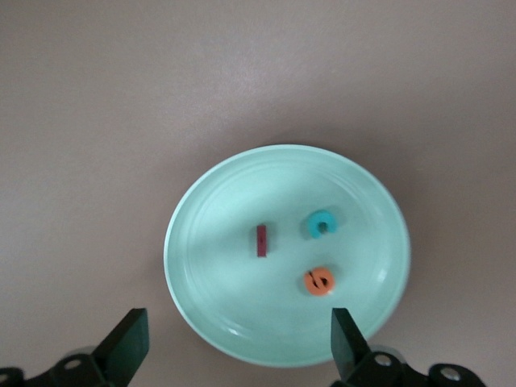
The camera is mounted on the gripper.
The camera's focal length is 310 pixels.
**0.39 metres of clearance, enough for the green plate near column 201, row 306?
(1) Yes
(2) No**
1

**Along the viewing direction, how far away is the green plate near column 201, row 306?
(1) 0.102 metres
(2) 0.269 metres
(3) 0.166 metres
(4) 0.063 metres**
2

